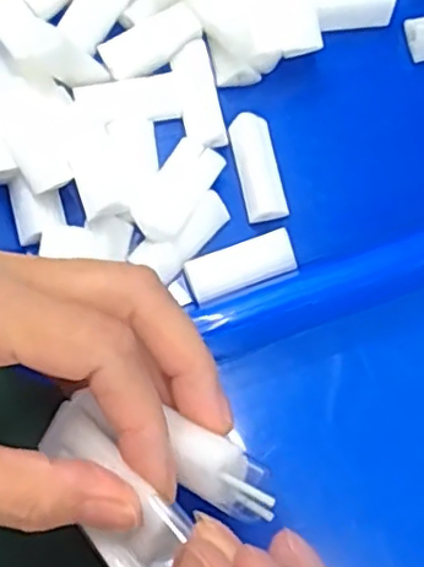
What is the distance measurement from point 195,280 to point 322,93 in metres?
0.12

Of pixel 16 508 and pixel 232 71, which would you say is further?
pixel 232 71

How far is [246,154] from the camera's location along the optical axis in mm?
308

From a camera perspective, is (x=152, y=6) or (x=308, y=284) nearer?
(x=308, y=284)

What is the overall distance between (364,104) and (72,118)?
13.6cm

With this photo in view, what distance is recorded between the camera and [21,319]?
0.18 meters

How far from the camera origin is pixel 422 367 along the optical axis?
0.31 m

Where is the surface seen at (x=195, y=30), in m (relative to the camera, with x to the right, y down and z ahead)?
(-0.007, -0.114, 0.315)

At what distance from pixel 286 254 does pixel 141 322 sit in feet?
0.33

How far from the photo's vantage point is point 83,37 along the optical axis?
1.016 feet

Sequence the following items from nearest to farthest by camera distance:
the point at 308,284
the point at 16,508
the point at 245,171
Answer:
the point at 16,508
the point at 308,284
the point at 245,171

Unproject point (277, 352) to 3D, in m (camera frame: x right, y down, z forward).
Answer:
(0.028, 0.030, 0.300)

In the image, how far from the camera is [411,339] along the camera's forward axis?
0.31 meters

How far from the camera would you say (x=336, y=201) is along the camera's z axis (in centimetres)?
31.8

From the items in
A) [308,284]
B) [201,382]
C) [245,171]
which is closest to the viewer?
[201,382]

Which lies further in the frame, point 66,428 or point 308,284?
point 308,284

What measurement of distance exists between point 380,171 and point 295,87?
56 millimetres

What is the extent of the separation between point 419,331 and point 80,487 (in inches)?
7.07

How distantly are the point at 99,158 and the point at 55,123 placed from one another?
0.02 meters

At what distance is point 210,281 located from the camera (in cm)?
28.8

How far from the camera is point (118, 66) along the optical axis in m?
0.31

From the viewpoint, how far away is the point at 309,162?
0.32 metres

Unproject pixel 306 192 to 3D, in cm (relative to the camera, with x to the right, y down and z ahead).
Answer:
(4.3, -4.2, 31.7)
